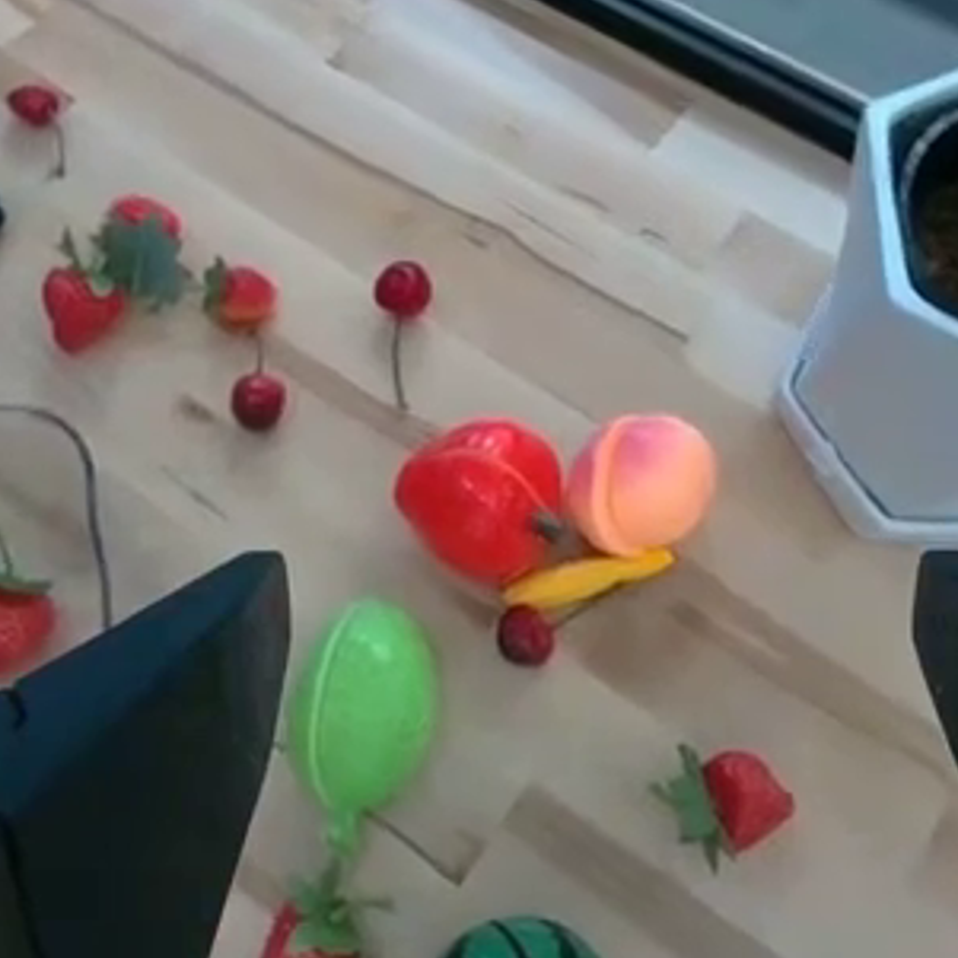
If I tell you to grab whichever is farther left in the image, which do you take, the orange ball or the green fruit at (364,698)?
=> the green fruit
To set a sponge in the opposite half of the image from the orange ball, should the robot put it in the left or right half?
=> left
Measuring in pixels up from the bottom edge of the photo, is the orange ball at a lesser height than the green fruit at (364,698)?
=> no
Slicing the image top to bottom at a point between the green fruit at (364,698) and the red berry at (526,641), would the green fruit at (364,698) be in the right or left half?
=> left
